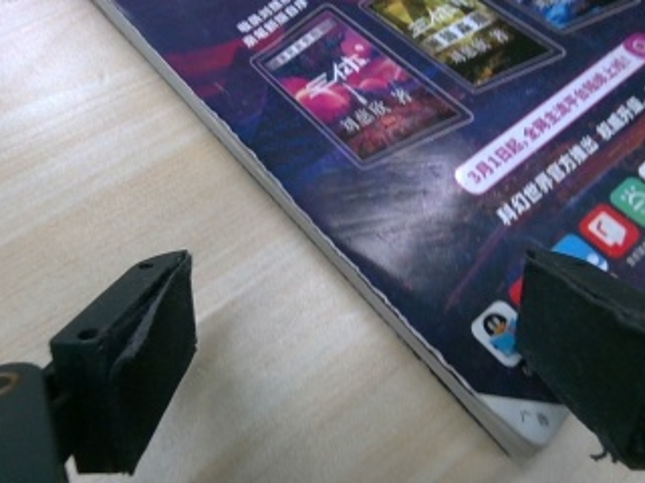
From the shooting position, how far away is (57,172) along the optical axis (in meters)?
0.13

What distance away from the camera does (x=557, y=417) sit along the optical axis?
0.10 meters

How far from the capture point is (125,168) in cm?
13.5

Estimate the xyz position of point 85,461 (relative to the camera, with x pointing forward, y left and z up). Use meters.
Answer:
(0.064, 0.035, -0.033)

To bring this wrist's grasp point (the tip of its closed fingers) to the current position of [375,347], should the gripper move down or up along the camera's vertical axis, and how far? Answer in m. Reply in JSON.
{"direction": "down", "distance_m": 0.021}

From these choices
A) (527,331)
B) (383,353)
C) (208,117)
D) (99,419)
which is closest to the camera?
(99,419)

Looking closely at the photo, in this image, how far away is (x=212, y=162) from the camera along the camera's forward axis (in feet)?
0.45

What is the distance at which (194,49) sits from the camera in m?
0.15

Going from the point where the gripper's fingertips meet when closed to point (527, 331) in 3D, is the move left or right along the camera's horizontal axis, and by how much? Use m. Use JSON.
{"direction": "right", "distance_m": 0.031}

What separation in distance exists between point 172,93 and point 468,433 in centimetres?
13.8

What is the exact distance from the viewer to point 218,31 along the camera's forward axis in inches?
5.96

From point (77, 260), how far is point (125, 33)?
0.09 metres

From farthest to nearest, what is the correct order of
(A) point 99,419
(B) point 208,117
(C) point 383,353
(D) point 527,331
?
(B) point 208,117 > (C) point 383,353 > (D) point 527,331 > (A) point 99,419

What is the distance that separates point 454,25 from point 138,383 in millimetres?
155

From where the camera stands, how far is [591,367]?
2.79 inches

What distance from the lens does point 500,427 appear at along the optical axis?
0.10 m

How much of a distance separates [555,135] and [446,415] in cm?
9.1

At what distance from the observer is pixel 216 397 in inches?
4.17

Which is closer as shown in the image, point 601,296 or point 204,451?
point 601,296

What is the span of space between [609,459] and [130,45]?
0.20 meters

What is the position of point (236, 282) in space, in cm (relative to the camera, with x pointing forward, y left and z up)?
(11.9, 2.3, -1.1)

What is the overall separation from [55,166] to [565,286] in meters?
0.14

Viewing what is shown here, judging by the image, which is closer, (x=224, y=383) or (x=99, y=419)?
(x=99, y=419)

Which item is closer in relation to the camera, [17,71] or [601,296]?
[601,296]

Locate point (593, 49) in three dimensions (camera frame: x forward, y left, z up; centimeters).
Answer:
(15.3, -9.6, 6.8)

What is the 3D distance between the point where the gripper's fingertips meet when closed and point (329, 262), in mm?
14

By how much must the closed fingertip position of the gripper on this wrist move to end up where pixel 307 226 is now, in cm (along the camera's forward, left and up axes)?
(1.1, 1.4, 1.1)
